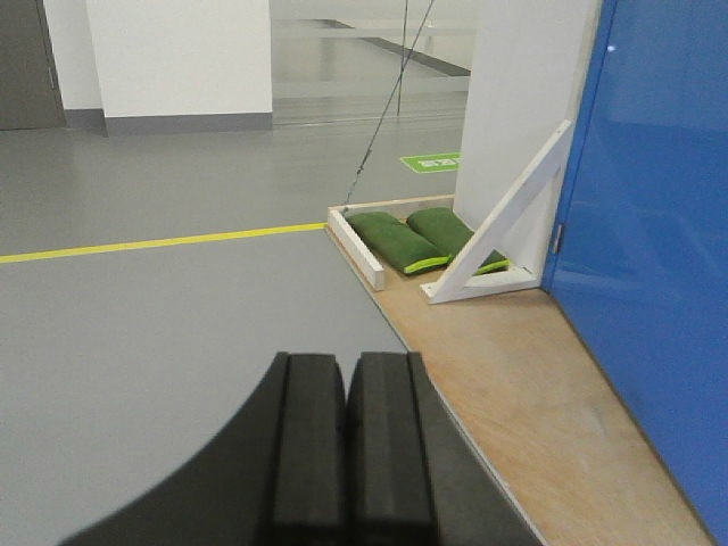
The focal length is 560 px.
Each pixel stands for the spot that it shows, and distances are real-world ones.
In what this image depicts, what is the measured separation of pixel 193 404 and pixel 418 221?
1143mm

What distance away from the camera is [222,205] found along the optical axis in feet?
7.989

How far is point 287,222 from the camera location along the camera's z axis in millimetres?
2311

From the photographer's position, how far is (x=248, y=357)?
1538 millimetres

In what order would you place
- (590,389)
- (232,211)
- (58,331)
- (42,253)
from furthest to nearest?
(232,211), (42,253), (58,331), (590,389)

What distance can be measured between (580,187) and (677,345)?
0.586 m

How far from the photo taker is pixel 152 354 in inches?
60.75

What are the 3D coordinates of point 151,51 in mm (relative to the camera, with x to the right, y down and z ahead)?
(-1085, -1089, 3107)

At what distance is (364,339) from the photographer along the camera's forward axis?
1.621 m

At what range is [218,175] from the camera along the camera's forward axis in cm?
275.6

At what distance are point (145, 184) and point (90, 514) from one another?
5.872ft

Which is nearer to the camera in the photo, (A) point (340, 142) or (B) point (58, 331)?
(B) point (58, 331)

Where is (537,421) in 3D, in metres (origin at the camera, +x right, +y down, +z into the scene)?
(0.446, 0.409, 1.332)

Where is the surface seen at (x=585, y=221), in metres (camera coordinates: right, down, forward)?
(0.676, -0.080, 1.609)

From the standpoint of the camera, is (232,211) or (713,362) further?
(232,211)

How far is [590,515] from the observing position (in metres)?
1.113

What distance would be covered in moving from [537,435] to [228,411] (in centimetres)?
73.0

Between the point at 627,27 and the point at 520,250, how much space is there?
777mm

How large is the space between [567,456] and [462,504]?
131.1 cm

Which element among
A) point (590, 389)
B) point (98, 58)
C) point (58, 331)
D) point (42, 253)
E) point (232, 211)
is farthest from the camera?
point (98, 58)

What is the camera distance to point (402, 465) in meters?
0.096

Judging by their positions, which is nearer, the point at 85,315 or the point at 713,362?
the point at 713,362

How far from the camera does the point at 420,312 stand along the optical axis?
1.726 meters
